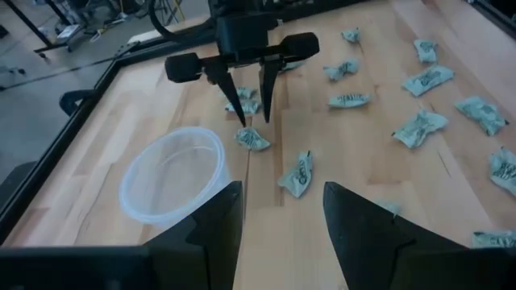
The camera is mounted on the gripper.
Does a tool sliding straight from the pale green Stevia sachet at pixel x=296, y=180 to the translucent whitish cup at pixel x=176, y=176 move toward the image's right edge? no
If the image were flipped left-to-right, on which side of the pale green Stevia sachet at pixel x=296, y=180 would the translucent whitish cup at pixel x=176, y=176 be, right or left? right
